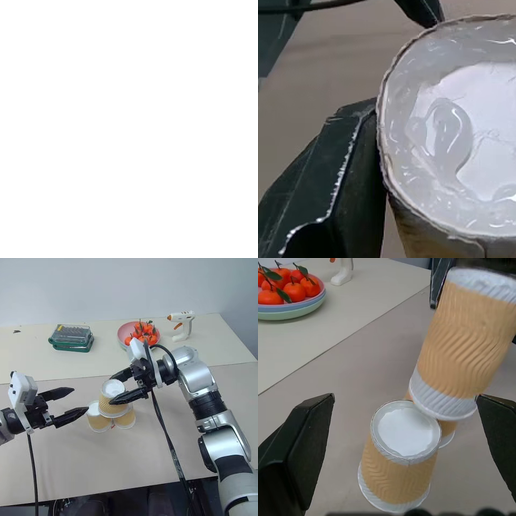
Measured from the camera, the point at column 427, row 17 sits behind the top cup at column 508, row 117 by 5.4 cm.
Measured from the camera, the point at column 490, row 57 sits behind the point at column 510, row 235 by 2.6 cm.
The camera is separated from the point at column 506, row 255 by 7.3 cm.
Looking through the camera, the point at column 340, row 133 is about 8.2 cm away.
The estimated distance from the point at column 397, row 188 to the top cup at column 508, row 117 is 2.8 cm.
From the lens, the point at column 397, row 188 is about 8.0 cm away.
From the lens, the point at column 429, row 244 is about 8.0 cm away.
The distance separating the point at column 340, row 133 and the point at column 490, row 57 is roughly 3.9 cm.
